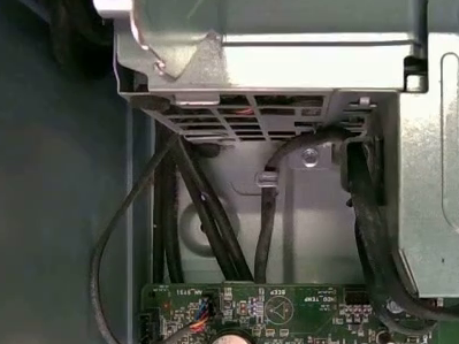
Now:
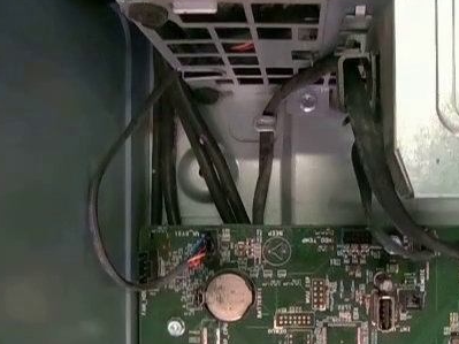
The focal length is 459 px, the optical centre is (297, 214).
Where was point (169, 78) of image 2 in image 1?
[171, 140]
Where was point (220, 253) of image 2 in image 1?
[222, 312]
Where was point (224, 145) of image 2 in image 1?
[226, 199]
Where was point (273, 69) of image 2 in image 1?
[275, 132]
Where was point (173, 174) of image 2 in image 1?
[174, 228]
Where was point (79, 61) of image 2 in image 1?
[81, 137]
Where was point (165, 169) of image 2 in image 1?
[166, 224]
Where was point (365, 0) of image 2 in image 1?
[369, 94]
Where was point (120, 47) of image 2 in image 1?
[121, 109]
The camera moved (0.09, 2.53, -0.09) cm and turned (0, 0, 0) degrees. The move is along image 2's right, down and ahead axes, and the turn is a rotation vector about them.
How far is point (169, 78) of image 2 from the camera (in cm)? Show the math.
Match in image 1: (171, 140)
Lens distortion: small
Without the rotation = (171, 140) rotated by (0, 0, 0) degrees = (171, 140)
Disparity in y = 140 − 78 = 62 px
Pixels from centre = 140 − 214 = -74 px
Depth = (focal length × move down − pixels from centre × move ahead) / disparity = (459 × 2.53 − (-74) × (-0.09)) / 62 = (1161.27 − 6.66) / 62 = 1154.61 / 62 = 18.6 cm
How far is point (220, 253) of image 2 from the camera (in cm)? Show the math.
Match in image 1: (222, 312)
Lens distortion: small
Without the rotation = (222, 312) rotated by (0, 0, 0) degrees = (222, 312)
Disparity in y = 312 − 253 = 59 px
Pixels from centre = 312 − 214 = 98 px
Depth = (focal length × move down − pixels from centre × move ahead) / disparity = (459 × 2.53 − 98 × (-0.09)) / 59 = (1161.27 − (-8.82)) / 59 = 1170.09 / 59 = 19.8 cm
